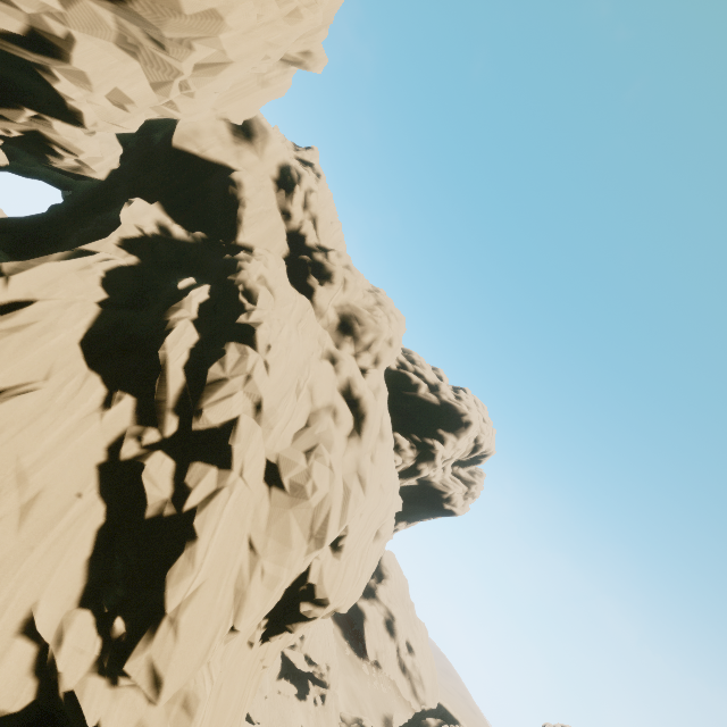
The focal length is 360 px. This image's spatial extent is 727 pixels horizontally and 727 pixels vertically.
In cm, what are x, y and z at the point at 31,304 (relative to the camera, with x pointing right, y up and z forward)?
(-1208, 213, 1322)

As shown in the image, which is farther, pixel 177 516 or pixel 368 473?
pixel 368 473

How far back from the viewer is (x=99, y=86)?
1512cm

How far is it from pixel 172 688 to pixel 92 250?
706 inches

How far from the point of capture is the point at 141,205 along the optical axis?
68.3 feet

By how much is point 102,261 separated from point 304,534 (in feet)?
51.8

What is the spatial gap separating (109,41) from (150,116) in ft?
15.2

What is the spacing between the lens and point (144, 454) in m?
14.2

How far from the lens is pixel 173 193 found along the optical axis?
2377 centimetres

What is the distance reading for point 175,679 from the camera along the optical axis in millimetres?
11133

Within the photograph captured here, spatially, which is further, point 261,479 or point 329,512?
point 329,512

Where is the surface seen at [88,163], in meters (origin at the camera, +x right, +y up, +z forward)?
(-14.84, 10.80, 19.58)

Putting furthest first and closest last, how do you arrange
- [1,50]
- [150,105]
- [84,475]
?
[150,105] > [1,50] > [84,475]

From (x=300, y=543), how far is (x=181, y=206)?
72.3 ft

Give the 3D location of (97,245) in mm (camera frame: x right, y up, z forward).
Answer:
(-12950, 5716, 17672)

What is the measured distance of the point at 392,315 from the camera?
34.4m

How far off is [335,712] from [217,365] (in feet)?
260

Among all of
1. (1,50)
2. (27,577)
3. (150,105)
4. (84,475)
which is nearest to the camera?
(27,577)

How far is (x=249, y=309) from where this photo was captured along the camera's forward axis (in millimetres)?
19469

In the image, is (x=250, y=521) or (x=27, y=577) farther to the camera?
(x=250, y=521)

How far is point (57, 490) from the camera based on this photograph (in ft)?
38.3

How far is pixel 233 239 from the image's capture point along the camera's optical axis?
24781mm

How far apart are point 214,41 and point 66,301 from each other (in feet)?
37.4
